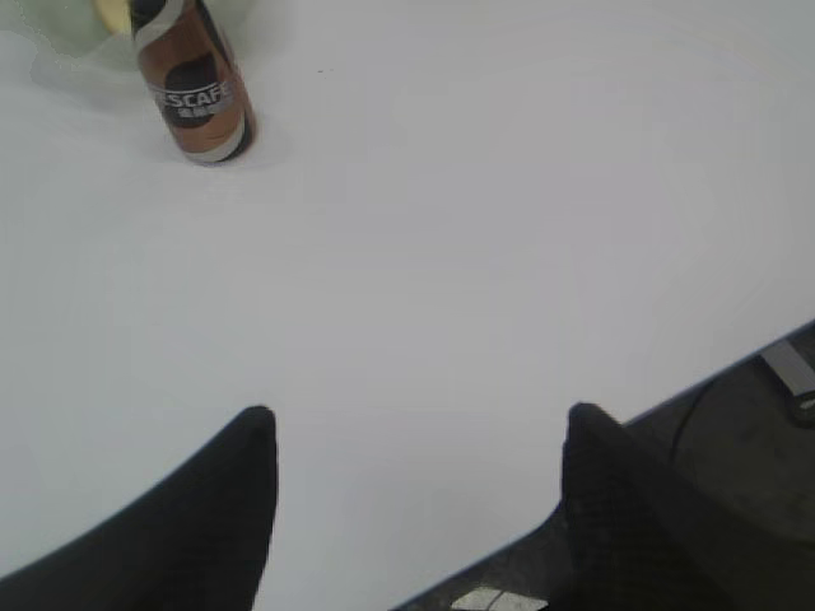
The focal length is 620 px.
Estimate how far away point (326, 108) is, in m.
0.458
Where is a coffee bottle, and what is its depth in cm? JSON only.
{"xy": [187, 66], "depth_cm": 36.4}
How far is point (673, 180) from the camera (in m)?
0.419
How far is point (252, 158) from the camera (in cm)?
43.5
